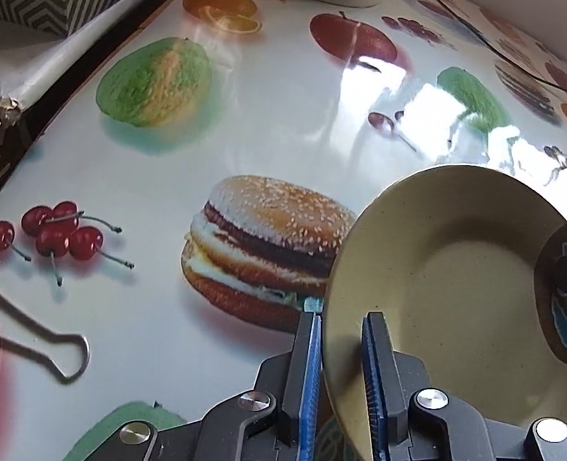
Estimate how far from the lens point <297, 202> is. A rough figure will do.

Approximately 0.21 m.

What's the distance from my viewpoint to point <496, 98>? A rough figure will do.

0.33 m.

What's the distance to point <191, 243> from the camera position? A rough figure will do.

About 0.19 m.

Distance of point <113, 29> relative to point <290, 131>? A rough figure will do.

They're about 0.20 m apart.

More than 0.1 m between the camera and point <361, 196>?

yes

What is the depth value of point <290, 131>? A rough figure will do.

0.24 m.

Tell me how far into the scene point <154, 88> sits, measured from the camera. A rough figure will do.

0.23 m or so.

